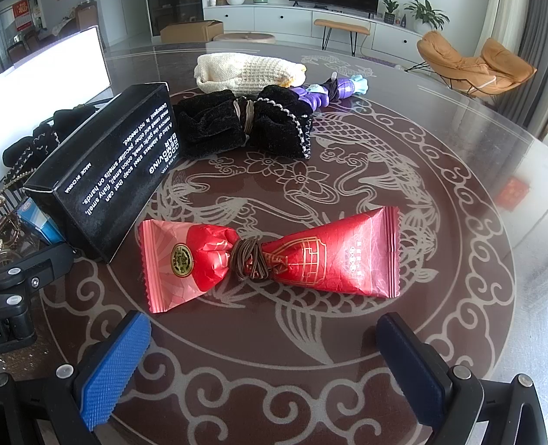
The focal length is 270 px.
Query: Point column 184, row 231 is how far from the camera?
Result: 11.0 centimetres.
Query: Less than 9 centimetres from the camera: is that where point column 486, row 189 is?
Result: No.
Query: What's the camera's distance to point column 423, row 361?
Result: 6.9 centimetres.
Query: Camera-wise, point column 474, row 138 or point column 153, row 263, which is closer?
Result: Point column 153, row 263.
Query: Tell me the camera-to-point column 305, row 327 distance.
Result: 11.1 centimetres.
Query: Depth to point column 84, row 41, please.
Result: 21.8 centimetres.
